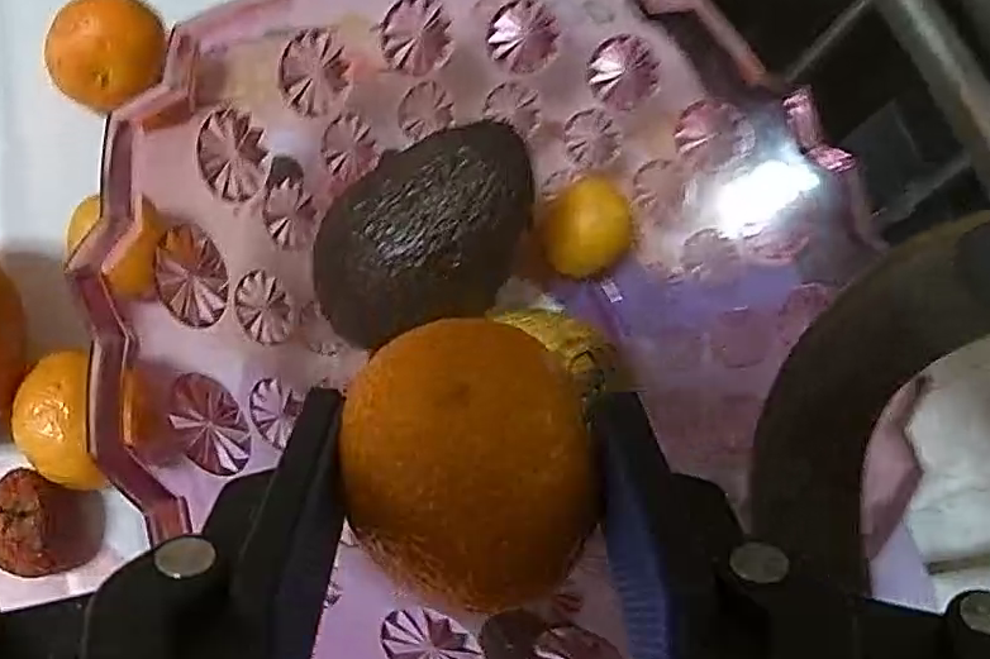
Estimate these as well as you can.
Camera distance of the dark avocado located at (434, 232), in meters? Its depth is about 0.216 m.
